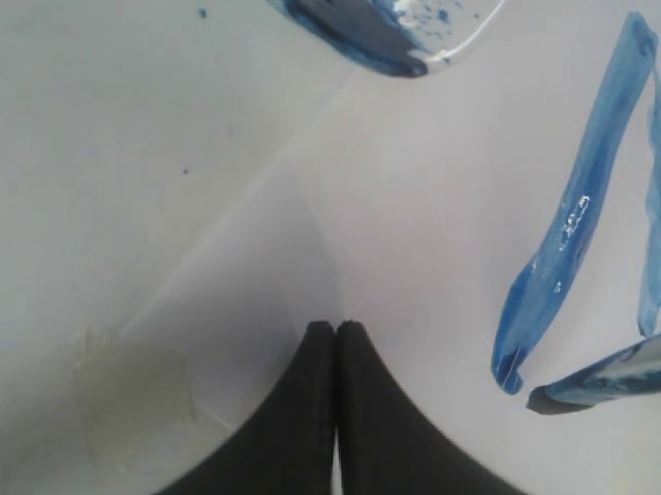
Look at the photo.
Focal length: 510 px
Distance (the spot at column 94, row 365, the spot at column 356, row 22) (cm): 8.3
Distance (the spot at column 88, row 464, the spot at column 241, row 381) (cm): 3.3
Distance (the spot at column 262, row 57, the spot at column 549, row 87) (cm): 11.0
